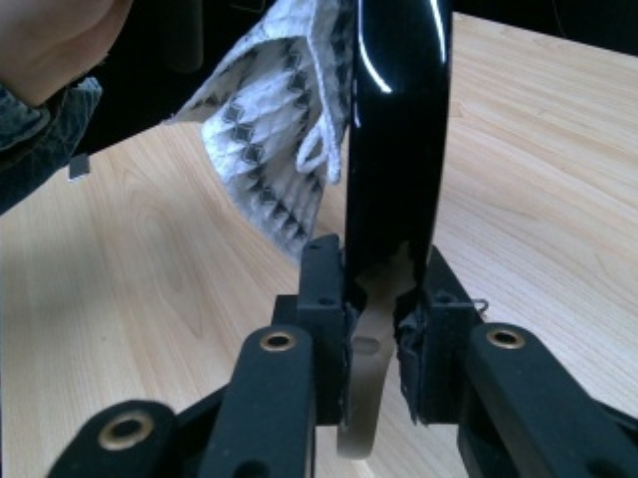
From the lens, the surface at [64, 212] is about 41.6 cm away.
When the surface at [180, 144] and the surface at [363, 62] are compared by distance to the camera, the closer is the surface at [363, 62].
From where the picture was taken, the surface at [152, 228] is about 37.3 cm away.
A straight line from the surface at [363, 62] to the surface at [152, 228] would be 34.1 cm long.
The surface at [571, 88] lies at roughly 39.6 cm from the camera.
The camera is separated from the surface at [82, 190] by 44.0 cm.
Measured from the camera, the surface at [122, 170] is 45.2 cm away.
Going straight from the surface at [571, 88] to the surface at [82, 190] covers 48.3 cm.
